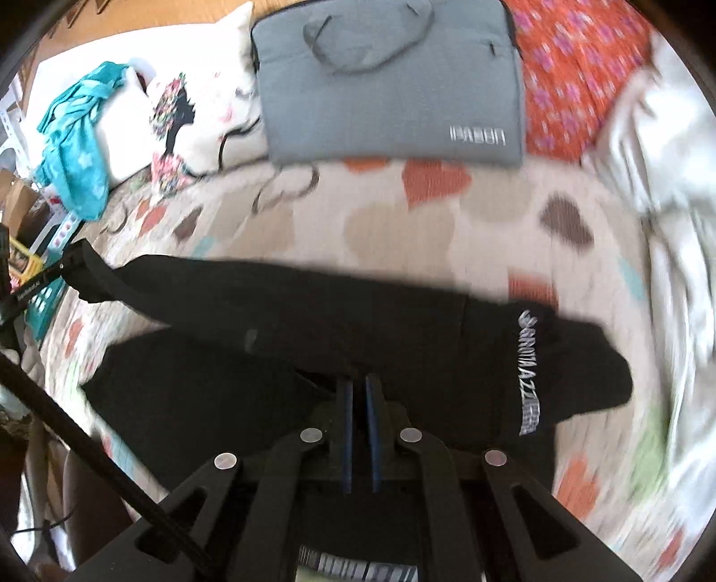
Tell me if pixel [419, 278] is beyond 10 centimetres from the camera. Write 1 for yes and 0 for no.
1

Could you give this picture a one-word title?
Laundry

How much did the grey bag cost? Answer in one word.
Unknown

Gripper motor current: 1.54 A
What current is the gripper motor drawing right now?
The gripper motor is drawing 1.54 A.

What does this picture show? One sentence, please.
A robot gripper is over a black garment spread on a bed with a heart-patterned cover, with a grey laptop bag and a cushion behind it.

